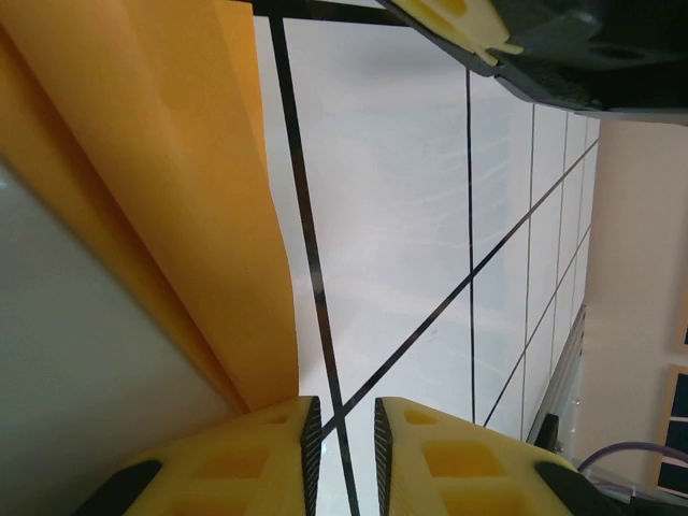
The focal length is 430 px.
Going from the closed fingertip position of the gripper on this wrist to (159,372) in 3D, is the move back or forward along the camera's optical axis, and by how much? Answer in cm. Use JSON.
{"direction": "back", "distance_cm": 2.2}

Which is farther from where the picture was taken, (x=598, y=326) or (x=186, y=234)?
(x=598, y=326)

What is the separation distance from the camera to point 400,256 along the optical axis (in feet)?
0.443

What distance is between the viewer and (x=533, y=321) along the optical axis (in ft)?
1.026

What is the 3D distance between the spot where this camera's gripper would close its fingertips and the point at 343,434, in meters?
0.032

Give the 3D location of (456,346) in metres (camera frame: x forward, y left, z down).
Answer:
(0.186, -0.050, 0.038)

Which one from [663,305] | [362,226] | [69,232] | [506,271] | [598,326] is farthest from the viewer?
[598,326]

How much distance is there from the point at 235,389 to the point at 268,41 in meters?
0.069

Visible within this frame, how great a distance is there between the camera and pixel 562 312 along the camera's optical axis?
1.383 ft

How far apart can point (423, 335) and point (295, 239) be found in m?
0.080

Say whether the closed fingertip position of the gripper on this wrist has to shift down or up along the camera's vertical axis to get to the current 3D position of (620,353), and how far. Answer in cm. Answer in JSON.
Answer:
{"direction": "down", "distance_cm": 9.2}

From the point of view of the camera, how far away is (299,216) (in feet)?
0.312

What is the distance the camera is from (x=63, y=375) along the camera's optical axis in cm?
6.0

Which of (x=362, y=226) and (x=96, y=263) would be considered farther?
(x=362, y=226)

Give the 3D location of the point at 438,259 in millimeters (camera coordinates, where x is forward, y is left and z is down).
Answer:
(159, -36, 0)

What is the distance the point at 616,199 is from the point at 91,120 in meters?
0.580

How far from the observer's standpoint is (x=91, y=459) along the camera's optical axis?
0.065 meters

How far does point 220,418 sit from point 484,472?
0.050 metres

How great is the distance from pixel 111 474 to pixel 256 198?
51mm

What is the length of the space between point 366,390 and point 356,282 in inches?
1.40

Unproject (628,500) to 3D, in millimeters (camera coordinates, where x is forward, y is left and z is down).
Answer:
(338, -230, 192)

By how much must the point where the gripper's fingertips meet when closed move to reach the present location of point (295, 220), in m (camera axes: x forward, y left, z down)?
(0.001, 0.012, -0.043)

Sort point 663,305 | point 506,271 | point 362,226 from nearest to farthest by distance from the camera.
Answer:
point 362,226, point 506,271, point 663,305

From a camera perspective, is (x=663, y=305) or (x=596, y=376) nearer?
(x=663, y=305)

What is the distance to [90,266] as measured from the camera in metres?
0.061

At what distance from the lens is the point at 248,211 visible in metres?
0.074

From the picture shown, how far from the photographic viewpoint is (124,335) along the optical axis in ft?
0.218
